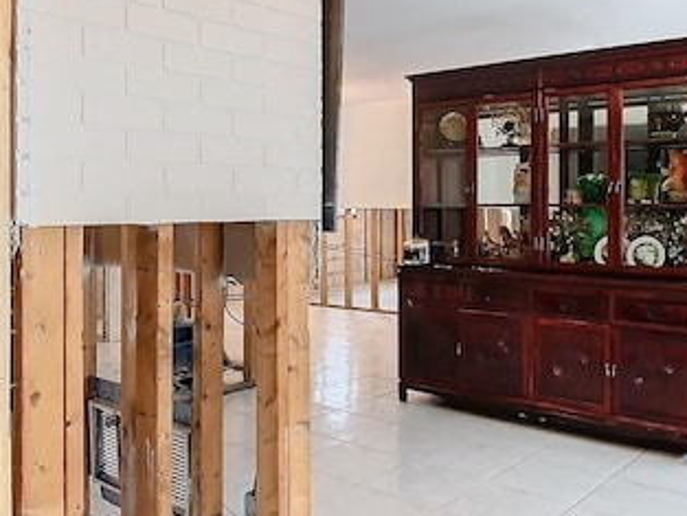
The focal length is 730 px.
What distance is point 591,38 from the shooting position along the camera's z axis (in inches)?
219

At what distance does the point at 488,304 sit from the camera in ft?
15.6

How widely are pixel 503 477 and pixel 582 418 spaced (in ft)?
2.75

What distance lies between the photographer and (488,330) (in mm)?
4775

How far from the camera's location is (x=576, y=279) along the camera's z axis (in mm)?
4389

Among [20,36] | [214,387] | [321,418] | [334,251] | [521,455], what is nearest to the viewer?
[20,36]

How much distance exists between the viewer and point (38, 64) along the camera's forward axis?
1.67 m

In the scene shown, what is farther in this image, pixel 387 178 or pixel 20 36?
pixel 387 178

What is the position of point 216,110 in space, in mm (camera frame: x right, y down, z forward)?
(-368, -427, 2079)

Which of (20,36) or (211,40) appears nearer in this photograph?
(20,36)

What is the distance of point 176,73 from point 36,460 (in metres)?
1.04

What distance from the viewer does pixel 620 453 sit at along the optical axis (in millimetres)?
4222

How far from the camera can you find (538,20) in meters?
5.01

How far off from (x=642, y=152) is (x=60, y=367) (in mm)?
3596

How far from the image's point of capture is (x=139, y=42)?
1866mm

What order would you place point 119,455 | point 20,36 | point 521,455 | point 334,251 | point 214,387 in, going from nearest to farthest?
point 20,36
point 214,387
point 119,455
point 521,455
point 334,251

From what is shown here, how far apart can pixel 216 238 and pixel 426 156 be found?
2.88 m

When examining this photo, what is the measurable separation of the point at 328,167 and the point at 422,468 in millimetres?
2092

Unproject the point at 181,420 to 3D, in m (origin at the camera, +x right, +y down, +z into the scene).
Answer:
(-0.66, 0.66, 3.00)

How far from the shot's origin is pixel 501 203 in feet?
15.8

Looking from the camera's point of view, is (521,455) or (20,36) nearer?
(20,36)

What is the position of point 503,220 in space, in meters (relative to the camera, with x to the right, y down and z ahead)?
(1.05, -0.25, 4.81)

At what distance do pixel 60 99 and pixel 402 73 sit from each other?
220 inches
